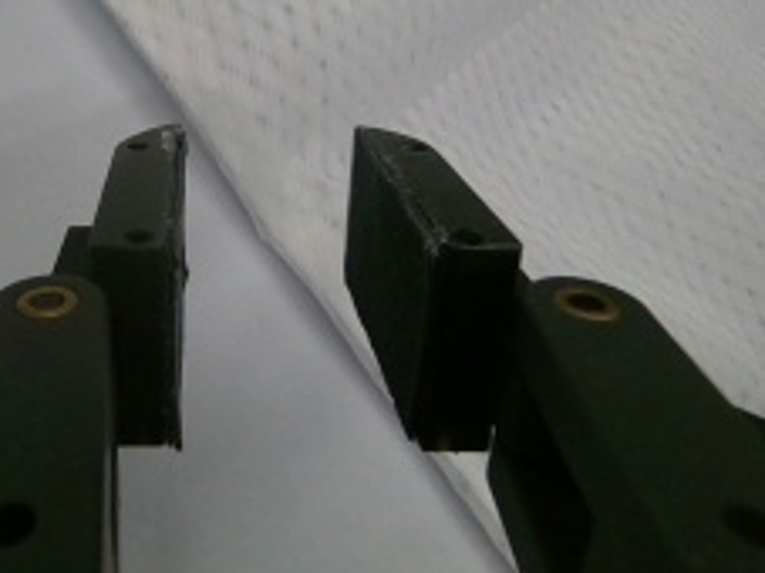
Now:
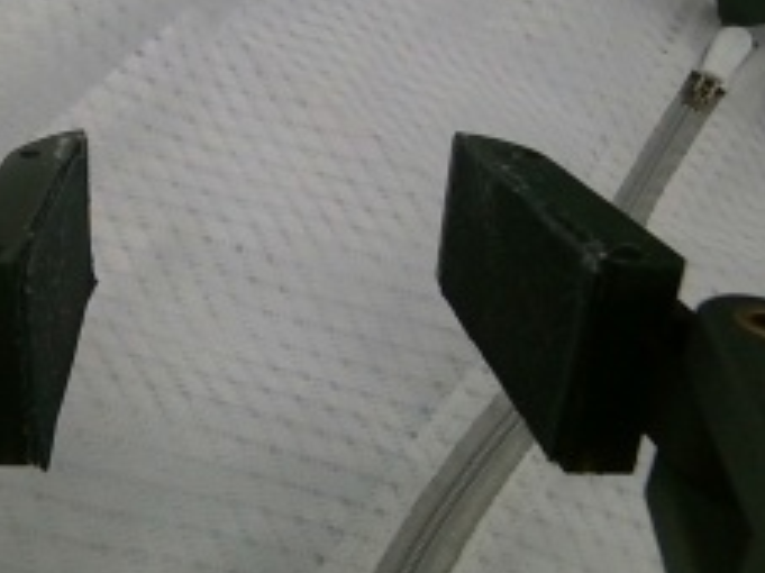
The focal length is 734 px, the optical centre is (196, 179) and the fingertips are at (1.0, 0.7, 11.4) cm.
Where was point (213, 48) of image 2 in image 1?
[598, 12]
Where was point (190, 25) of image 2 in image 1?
out of view
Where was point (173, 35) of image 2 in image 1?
out of view
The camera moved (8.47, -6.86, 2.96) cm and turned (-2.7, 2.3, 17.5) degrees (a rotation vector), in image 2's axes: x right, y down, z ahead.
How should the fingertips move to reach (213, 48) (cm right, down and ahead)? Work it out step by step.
Same point in image 1: (598, 12)
Lens distortion: small
With the camera's turn undone = (598, 12) rotated by (2.7, -2.3, -17.5) degrees = (494, -130)
Parallax in x = 494 - 213 = 281 px
Pixels from centre = 494 - 196 = 298 px
Depth = (focal length * move right - pixels from centre * move ahead) / parallax = (734 * 8.47 - 298 * 2.96) / 281 = (6216.98 - 882.08) / 281 = 5334.9 / 281 = 19.0 cm
Right of the camera = (x - centre x) * depth / focal length = (213 - 196) * 19.0 / 734 = 0.4 cm
Down from the camera = (y - centre y) * depth / focal length = (48 - 179) * 19.0 / 734 = -3.4 cm
Offset = (right, down, depth) - fingertips = (0.4, -3.4, 19.0) - (1.0, 0.7, 11.4) = (-0.6, -4.1, 7.6) cm
Between the fingers? no
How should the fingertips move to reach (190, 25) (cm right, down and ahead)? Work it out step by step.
Same point in image 1: out of view, so can't triangulate
Estimated depth: about 19.3 cm
Right of the camera = (x - centre x) * depth / focal length = (190 - 196) * 19.3 / 734 = -0.2 cm
Down from the camera = (y - centre y) * depth / focal length = (25 - 179) * 19.3 / 734 = -4.0 cm
Offset = (right, down, depth) - fingertips = (-0.2, -4.0, 19.3) - (1.0, 0.7, 11.4) = (-1.2, -4.7, 7.9) cm
Between the fingers? no
